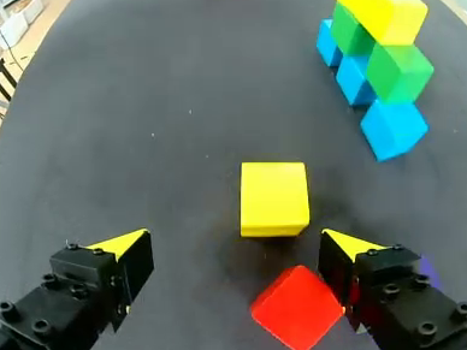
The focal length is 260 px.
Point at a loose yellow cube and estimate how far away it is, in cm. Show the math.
Location: (276, 199)
Edges: (240, 200), (308, 199)
Span in the image = sqrt((308 - 240)^2 + (200 - 199)^2) = 68 px
Real span: about 3.0 cm
Distance = focal length * real span / span in the image = 260 * 3.0 / 68 = 11.5 cm
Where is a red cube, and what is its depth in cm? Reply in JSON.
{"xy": [295, 307], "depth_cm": 8.4}
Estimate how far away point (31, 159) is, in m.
0.152
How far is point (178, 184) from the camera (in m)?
0.144
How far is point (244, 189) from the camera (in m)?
0.111
